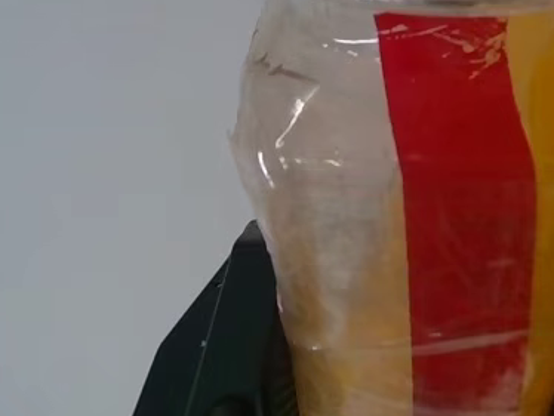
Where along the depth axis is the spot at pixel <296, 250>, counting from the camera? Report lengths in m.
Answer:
Estimated at 0.063 m.
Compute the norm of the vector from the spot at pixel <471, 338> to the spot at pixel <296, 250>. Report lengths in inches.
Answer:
That's roughly 0.8 in.
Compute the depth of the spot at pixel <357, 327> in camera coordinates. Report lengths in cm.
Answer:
Roughly 6.3 cm from the viewpoint.
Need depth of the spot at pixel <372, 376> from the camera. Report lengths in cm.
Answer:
Looks like 6.5 cm.
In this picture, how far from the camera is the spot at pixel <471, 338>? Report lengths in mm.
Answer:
The spot at pixel <471, 338> sits about 60 mm away.
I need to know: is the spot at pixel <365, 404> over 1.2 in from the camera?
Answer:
yes
